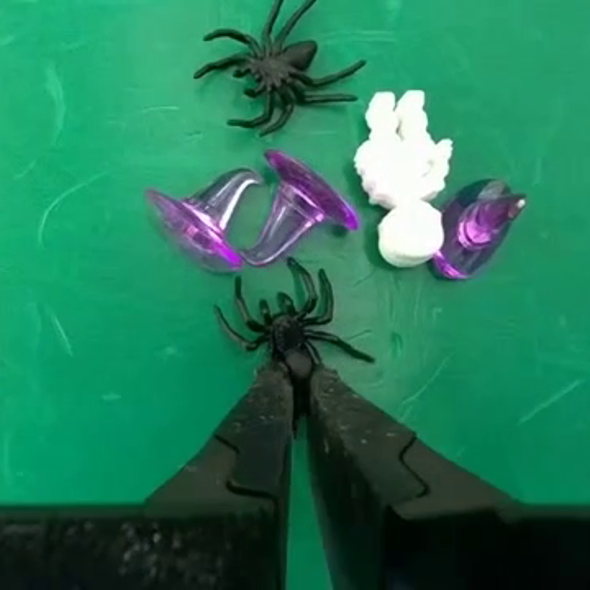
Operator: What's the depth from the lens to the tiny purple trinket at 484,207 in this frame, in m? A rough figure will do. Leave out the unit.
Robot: 0.11
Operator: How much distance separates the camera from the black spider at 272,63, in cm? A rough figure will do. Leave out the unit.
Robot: 11
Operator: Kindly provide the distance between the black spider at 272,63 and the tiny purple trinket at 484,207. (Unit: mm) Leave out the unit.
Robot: 54
